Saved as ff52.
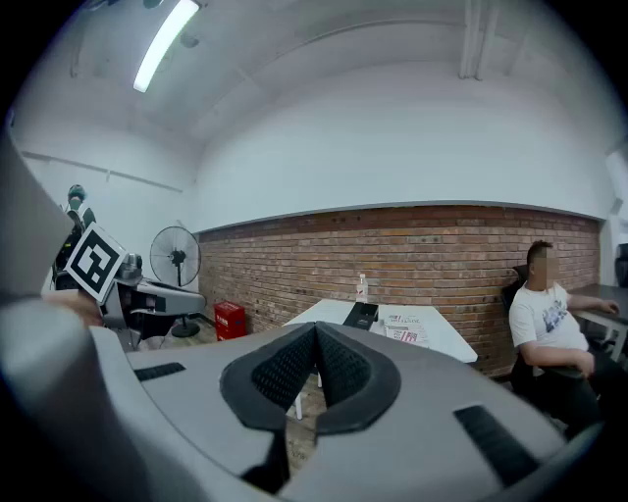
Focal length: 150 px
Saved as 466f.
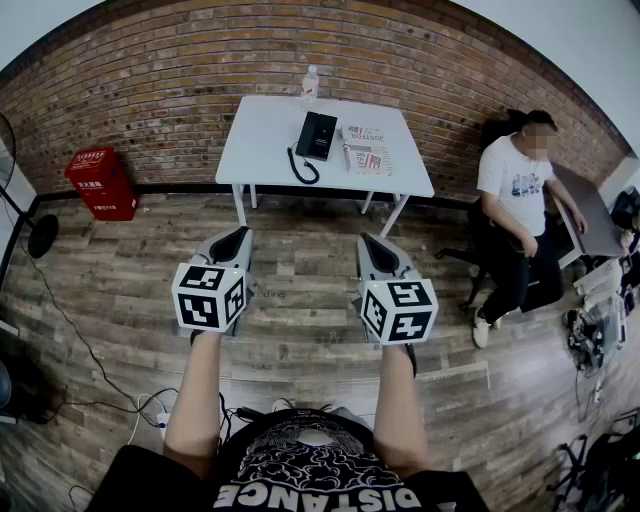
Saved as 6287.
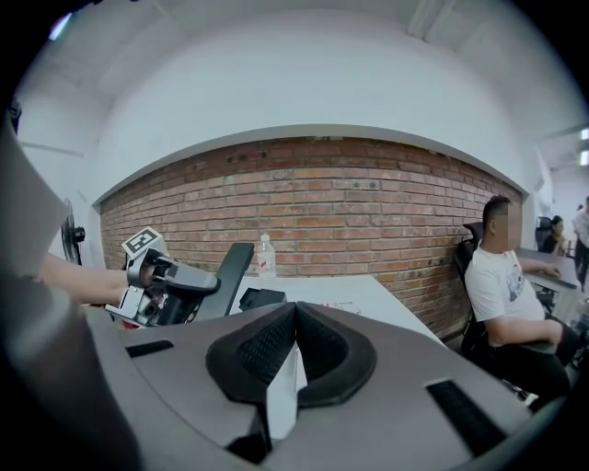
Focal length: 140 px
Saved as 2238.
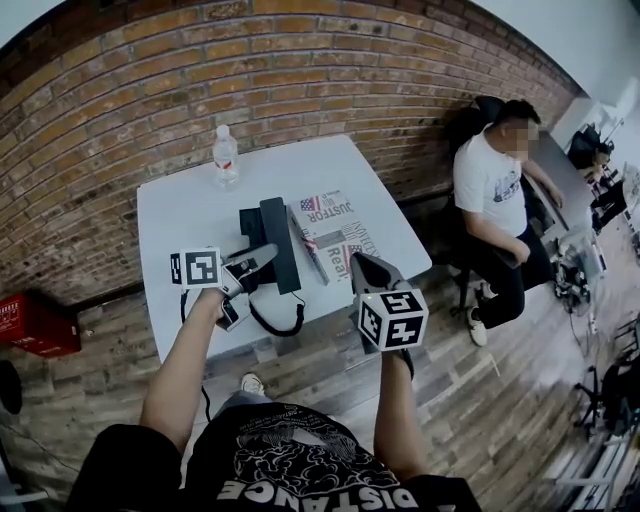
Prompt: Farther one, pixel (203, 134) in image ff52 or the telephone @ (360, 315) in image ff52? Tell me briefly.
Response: Pixel (203, 134) in image ff52, I'd say.

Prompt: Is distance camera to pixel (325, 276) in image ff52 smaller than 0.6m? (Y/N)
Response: N

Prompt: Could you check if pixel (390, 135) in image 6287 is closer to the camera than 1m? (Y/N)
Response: Y

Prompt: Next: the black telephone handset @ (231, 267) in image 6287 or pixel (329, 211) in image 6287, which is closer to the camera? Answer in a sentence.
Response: It looks like the black telephone handset @ (231, 267) in image 6287 is nearer.

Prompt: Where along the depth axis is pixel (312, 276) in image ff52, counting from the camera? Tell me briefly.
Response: About 1.21m from the camera.

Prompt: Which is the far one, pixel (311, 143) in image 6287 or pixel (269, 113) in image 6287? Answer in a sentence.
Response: I think pixel (311, 143) in image 6287.

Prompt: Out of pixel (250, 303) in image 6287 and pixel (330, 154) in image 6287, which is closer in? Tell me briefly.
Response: Should be pixel (250, 303) in image 6287.

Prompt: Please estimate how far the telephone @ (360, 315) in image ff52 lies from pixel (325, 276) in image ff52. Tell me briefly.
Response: Roughly 0.55m.

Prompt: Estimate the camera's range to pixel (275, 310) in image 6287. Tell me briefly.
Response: 0.09m or so.

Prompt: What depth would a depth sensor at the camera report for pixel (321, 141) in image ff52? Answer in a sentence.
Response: Pixel (321, 141) in image ff52 sits about 1.10m away.

